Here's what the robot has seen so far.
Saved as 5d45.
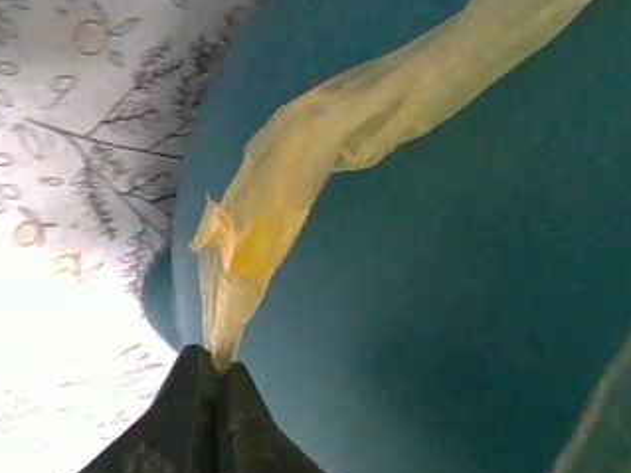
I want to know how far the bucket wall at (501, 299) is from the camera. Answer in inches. approx. 5 in
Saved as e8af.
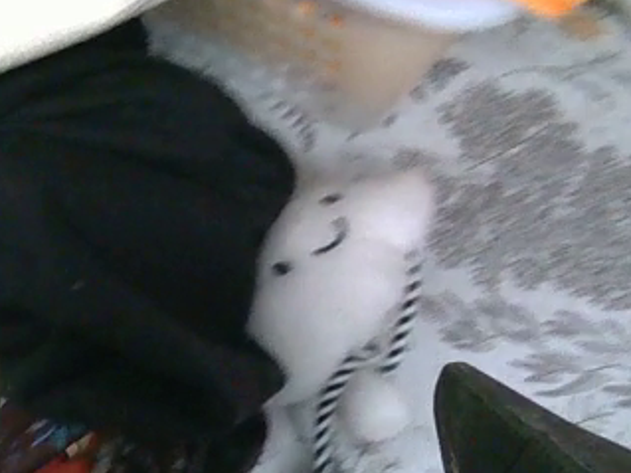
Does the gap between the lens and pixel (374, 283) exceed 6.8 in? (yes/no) yes
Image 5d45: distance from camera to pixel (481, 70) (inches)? approx. 5 in
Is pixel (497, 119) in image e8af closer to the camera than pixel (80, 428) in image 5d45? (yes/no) no
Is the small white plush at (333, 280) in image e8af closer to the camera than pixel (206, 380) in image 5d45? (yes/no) no
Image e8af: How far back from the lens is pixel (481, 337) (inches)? approx. 11 in
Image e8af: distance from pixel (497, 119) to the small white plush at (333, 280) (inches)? approx. 5 in
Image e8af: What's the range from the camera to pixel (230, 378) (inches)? approx. 8 in
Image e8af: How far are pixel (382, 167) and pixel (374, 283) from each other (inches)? approx. 4 in
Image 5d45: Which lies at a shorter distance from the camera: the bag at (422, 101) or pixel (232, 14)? the bag at (422, 101)
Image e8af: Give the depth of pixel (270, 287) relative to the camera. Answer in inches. approx. 9 in
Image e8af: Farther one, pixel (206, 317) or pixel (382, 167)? pixel (382, 167)
